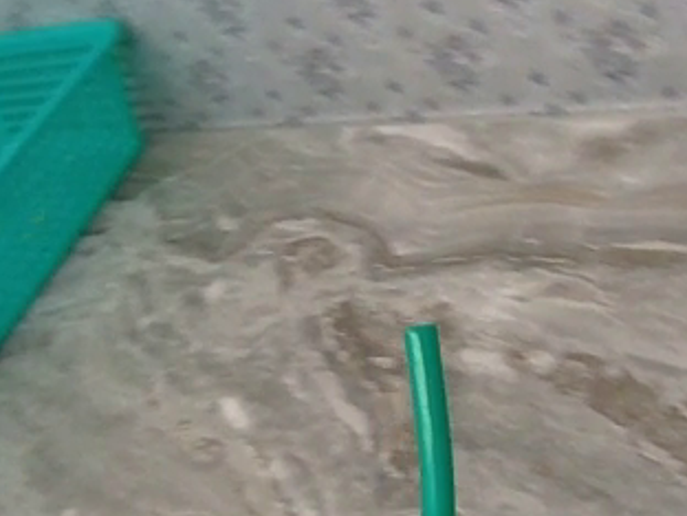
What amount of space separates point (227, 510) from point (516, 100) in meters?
0.341

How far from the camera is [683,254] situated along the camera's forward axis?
1.491 feet

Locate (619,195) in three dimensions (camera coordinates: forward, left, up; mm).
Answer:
(503, -165, 38)

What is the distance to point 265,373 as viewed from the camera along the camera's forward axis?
528 millimetres

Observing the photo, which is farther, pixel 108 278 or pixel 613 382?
pixel 108 278

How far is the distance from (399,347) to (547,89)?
22.2cm

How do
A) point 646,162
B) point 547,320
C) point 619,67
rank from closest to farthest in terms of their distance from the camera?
point 547,320, point 646,162, point 619,67

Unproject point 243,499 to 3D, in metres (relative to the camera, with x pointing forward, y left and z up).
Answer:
(0.471, 0.054, -0.131)

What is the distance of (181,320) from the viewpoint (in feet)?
1.956

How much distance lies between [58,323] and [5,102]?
288 mm

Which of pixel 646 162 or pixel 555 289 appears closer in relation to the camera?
pixel 555 289

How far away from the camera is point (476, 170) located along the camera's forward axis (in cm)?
57.2

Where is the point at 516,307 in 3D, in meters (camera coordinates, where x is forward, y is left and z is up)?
(0.480, -0.098, -0.028)

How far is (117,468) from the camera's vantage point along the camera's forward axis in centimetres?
52.8

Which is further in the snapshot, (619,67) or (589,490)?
(619,67)

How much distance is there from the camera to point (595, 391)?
42.1cm

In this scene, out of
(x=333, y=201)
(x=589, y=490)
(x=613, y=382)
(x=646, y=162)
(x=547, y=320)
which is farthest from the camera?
(x=333, y=201)

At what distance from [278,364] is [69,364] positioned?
0.173m

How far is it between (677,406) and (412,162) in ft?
0.906

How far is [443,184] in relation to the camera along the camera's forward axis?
22.71 inches

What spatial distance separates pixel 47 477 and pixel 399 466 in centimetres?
23.9

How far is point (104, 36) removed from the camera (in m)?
0.705

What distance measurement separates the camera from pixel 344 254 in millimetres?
572
